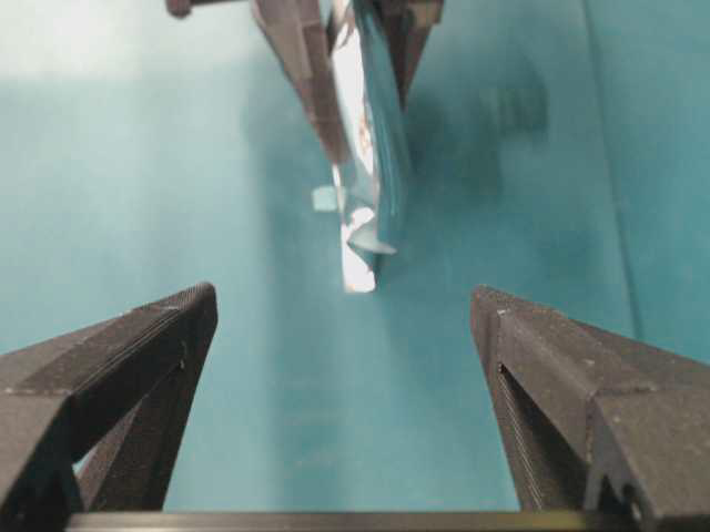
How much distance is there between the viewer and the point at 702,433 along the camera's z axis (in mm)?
79

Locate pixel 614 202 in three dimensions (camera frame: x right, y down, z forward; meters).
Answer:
(0.143, -0.041, 0.391)

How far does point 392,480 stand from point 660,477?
0.978 ft

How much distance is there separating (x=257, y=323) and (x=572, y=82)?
0.717 feet

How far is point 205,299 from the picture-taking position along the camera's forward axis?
0.146m

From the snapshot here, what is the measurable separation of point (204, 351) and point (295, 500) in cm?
23.2

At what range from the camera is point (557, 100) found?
399 millimetres

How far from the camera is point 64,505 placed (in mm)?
94

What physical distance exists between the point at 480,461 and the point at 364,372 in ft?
0.243

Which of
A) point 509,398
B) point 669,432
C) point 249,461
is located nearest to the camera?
point 669,432

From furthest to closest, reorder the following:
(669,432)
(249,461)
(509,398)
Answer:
(249,461), (509,398), (669,432)

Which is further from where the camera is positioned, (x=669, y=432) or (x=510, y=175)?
(x=510, y=175)

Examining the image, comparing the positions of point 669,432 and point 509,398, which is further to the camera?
point 509,398

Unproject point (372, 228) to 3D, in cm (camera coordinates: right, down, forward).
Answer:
(0.8, -1.9, 27.9)

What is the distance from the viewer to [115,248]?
0.377 m

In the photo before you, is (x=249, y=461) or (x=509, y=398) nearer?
(x=509, y=398)

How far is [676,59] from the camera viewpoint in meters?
0.406

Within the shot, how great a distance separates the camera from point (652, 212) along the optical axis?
0.392m

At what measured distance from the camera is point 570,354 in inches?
4.11

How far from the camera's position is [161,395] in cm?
13.1

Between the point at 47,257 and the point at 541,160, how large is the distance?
0.880ft

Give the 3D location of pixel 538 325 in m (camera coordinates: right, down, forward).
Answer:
(0.031, 0.008, 0.119)

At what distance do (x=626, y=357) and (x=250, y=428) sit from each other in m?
0.285
